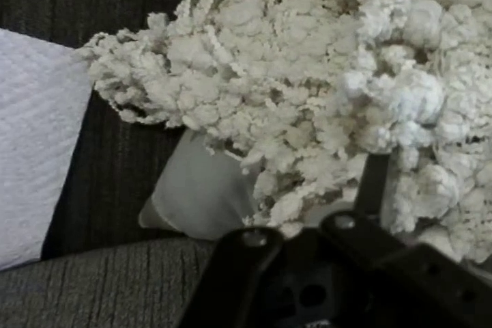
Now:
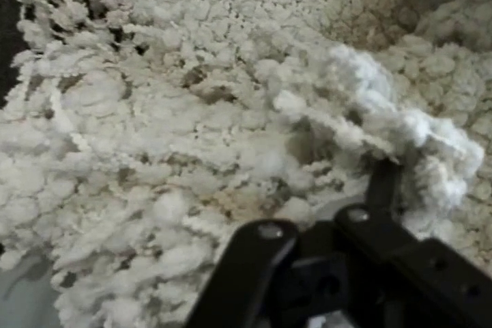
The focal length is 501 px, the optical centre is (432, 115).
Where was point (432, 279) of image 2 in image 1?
on the gripper
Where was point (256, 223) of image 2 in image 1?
on the gripper
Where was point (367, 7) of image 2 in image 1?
out of view
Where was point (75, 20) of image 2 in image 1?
out of view
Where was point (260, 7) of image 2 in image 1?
out of view
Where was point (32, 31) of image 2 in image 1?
out of view
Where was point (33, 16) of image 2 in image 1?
out of view
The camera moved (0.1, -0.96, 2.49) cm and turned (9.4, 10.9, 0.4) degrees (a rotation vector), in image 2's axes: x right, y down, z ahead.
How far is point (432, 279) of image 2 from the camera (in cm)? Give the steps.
Match in image 1: it moves with the camera, so can't triangulate
Depth by eye ≈ 8.8 cm
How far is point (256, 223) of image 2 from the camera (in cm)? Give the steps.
Match in image 1: it moves with the camera, so can't triangulate
Depth by eye ≈ 11.2 cm
